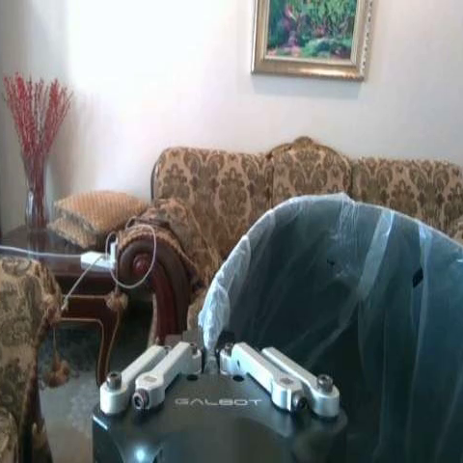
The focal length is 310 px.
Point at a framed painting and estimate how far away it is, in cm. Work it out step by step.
Location: (305, 38)
Edge pixels: (255, 34), (368, 40)
Span in the image = √((368 - 255)² + (40 - 34)²) = 113 px
Physical span ≈ 79.7 cm
Depth = focal length · physical span / span in the image = 310 · 79.7 / 113 = 218.6 cm
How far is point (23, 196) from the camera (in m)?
2.269
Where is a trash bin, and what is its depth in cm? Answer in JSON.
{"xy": [363, 293], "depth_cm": 24.8}
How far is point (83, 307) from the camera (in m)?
1.517
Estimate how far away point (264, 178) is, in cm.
202.6
